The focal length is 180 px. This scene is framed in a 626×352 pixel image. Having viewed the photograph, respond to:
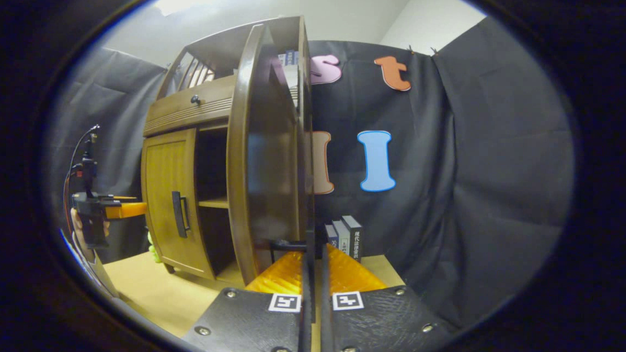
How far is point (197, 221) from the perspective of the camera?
362 millimetres

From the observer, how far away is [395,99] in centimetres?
69.1

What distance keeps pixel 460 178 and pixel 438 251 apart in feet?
1.513

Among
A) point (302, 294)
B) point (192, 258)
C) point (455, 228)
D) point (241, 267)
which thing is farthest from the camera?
point (455, 228)

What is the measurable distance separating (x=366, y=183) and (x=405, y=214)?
25.1 cm

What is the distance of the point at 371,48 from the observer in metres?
0.691

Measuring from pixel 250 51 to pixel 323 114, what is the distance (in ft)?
2.109

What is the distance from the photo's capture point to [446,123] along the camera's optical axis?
626 mm

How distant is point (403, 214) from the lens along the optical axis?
2.288ft

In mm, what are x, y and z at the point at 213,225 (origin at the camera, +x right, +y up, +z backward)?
(-299, -172, -449)

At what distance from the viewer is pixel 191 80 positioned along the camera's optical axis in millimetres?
544

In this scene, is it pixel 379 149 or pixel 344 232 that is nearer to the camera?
pixel 344 232

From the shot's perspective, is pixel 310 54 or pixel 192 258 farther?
pixel 310 54

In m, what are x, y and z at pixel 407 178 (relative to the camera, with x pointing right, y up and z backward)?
(0.415, -0.015, -0.690)

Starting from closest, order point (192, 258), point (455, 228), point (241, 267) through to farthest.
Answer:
point (241, 267)
point (192, 258)
point (455, 228)

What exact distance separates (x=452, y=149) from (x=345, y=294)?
866mm

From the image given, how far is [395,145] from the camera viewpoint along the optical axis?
698mm

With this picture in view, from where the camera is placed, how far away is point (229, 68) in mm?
689

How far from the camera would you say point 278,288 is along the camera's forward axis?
0.076m

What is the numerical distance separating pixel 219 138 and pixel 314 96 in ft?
1.534

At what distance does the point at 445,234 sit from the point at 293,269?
3.041ft

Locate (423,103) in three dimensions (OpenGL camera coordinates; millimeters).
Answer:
(534, 396, -660)

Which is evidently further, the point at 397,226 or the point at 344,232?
the point at 397,226
